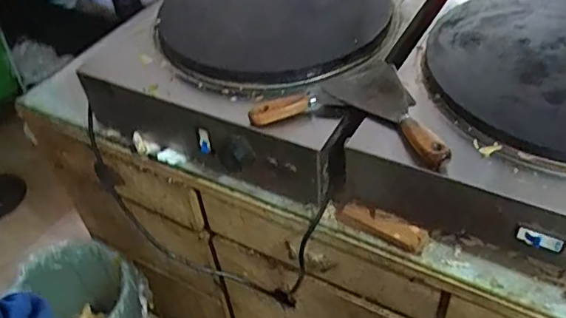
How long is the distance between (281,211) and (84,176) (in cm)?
46.8

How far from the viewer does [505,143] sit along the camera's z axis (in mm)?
614

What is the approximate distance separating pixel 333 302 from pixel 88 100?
0.557 meters

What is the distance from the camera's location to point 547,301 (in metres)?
0.633

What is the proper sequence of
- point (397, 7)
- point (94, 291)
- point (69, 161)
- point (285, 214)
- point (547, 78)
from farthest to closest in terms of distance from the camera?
1. point (94, 291)
2. point (69, 161)
3. point (397, 7)
4. point (285, 214)
5. point (547, 78)

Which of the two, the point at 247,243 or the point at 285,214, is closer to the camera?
the point at 285,214

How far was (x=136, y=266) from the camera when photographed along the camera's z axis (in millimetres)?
1209

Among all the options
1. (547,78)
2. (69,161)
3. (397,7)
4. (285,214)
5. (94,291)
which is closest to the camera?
(547,78)

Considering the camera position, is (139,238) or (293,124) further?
(139,238)

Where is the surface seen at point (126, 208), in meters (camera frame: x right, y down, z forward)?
(-0.308, 0.097, 1.032)

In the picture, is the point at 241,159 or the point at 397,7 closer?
the point at 241,159

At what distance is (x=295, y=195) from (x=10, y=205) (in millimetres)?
1301

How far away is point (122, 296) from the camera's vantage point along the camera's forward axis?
1.131 m

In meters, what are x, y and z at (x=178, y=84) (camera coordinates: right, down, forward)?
(-0.156, -0.111, 0.782)

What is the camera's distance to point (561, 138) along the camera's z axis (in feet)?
1.971

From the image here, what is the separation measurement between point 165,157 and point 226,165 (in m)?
0.115

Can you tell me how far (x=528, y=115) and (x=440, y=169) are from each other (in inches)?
4.98

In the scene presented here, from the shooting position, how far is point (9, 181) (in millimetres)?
1648

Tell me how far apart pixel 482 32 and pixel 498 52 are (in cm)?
4.8

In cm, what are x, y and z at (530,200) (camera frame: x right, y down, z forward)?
(26.4, 4.4, 55.8)

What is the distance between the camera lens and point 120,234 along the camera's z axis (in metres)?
1.148

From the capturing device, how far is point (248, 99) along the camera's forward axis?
73.7cm

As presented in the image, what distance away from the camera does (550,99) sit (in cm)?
63.4
